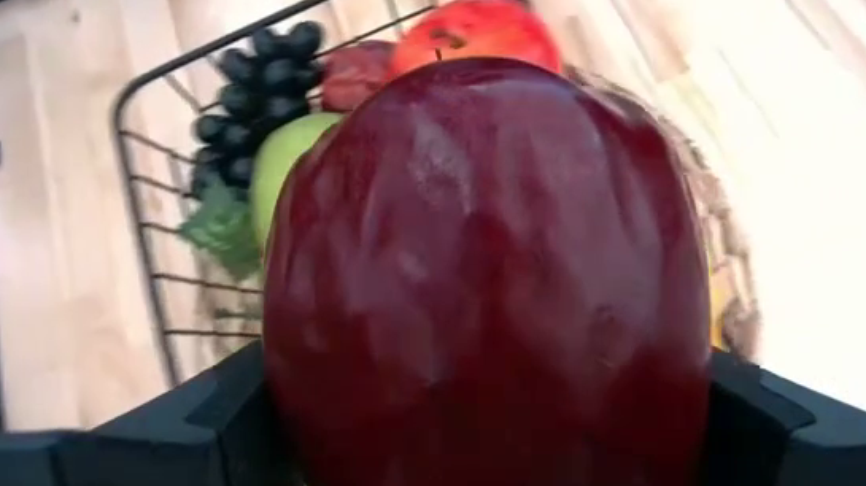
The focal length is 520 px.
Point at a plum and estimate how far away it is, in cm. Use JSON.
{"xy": [359, 62], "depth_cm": 26.0}
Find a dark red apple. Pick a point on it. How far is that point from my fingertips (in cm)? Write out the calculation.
Where the fingertips would meet: at (476, 322), depth ≈ 10.9 cm
Dark red apple: at (487, 316), depth ≈ 5.9 cm
Forward = object depth - fingertip depth = 5.9 - 10.9 = -5.0 cm
Right of the fingertips ≈ -0.4 cm
Down from the fingertips ≈ -0.9 cm
Distance = √(forward² + right² + down²) = √((-5.0)² + (-0.4)² + (-0.9)²) = 5.1 cm
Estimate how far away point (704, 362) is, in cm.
6.5
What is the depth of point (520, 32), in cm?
20.5
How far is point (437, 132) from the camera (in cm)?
6.5
